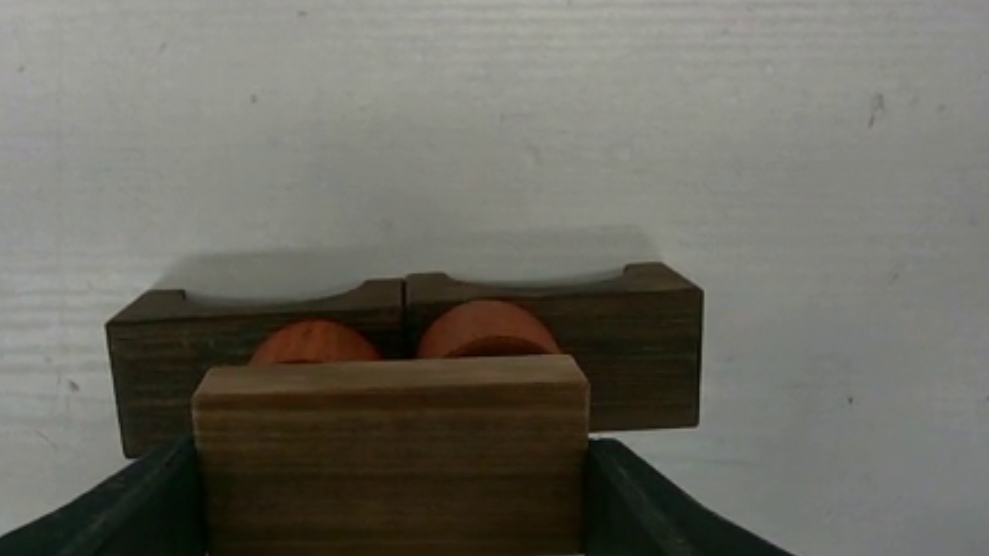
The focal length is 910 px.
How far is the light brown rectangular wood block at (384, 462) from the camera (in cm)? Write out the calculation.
True size ~ 5.8 cm
Opposite edges: (202, 469), (581, 456)
Apparent size = sqrt((581 - 202)**2 + (469 - 456)**2) = 379 px
Depth = focal length * true size / apparent size = 910 * 5.8 / 379 = 13.9 cm
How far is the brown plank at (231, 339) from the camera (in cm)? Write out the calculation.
True size ~ 6.4 cm
Opposite edges: (114, 385), (389, 280)
Apparent size = sqrt((389 - 114)**2 + (385 - 280)**2) = 294 px
Depth = focal length * true size / apparent size = 910 * 6.4 / 294 = 19.8 cm
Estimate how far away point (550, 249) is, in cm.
21.2
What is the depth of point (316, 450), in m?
0.138
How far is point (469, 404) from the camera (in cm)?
13.7
